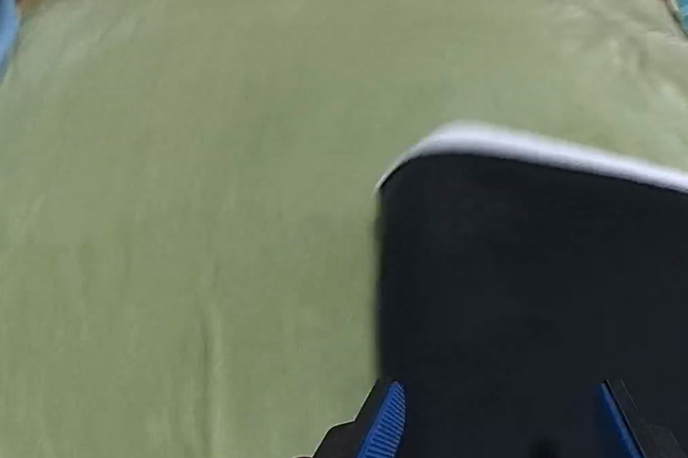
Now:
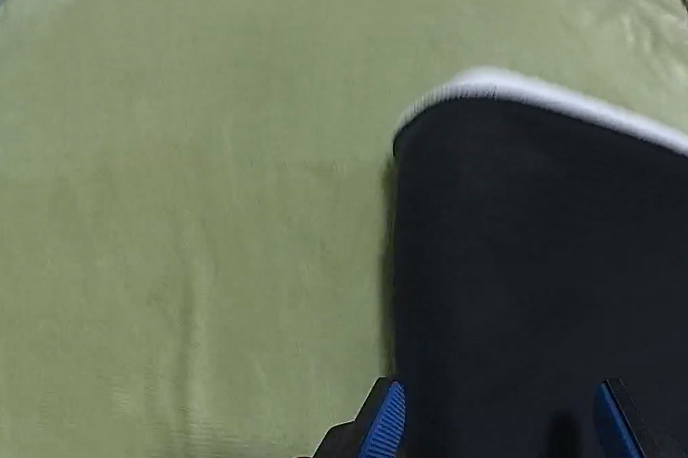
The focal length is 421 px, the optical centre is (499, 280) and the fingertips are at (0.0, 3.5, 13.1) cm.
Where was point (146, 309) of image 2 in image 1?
[168, 353]
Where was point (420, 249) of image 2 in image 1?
[401, 293]
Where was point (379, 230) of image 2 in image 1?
[371, 276]
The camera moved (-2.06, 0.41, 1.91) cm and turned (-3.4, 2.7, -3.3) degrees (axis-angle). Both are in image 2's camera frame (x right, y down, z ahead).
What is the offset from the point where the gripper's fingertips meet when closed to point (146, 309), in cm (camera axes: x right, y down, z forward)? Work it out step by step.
In image 1: (168, 353)
Lens distortion: too large to triangulate
Depth by eye ≈ 12.9 cm
Right of the camera ≈ -14.7 cm
Down from the camera ≈ 1.2 cm
From the fingertips = (right, down, depth) - fingertips = (-14.7, 1.2, 12.9) - (0.0, 3.5, 13.1) = (-14.7, -2.3, -0.2) cm
Between the fingers? no
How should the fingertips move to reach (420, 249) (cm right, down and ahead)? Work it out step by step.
In image 1: (401, 293)
Lens distortion: small
Without the rotation = (401, 293) rotated by (3.4, -2.7, 3.3) degrees = (380, 262)
Parallax in x = 380 - 420 = -40 px
Pixels from centre = 380 - 499 = -119 px
Depth = (focal length · move right - pixels from centre · move ahead) / parallax = (421 · (-2.06) - (-119) · 1.91) / (-40) = (-867.26 - (-227.29)) / (-40) = -639.97 / (-40) = 16.0 cm
Right of the camera = (x - centre x) · depth / focal length = (420 - 499) · 16.0 / 421 = -3.0 cm
Down from the camera = (y - centre y) · depth / focal length = (249 - 280) · 16.0 / 421 = -1.2 cm
From the fingertips = (right, down, depth) - fingertips = (-3.0, -1.2, 16.0) - (0.0, 3.5, 13.1) = (-3.0, -4.7, 2.9) cm
Between the fingers? no
